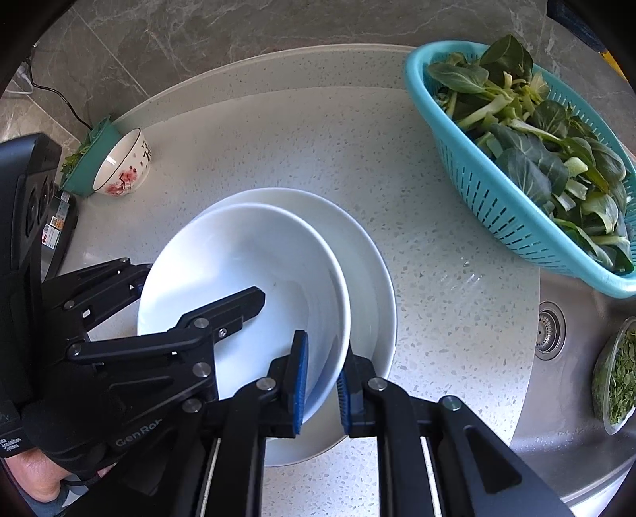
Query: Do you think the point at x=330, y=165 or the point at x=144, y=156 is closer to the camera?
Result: the point at x=330, y=165
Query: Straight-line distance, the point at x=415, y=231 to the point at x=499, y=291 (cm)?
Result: 7.5cm
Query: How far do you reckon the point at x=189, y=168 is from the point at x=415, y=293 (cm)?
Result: 26.4cm
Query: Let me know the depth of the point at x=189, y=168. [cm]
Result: 23.2cm
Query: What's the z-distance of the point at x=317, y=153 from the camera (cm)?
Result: 19.4cm
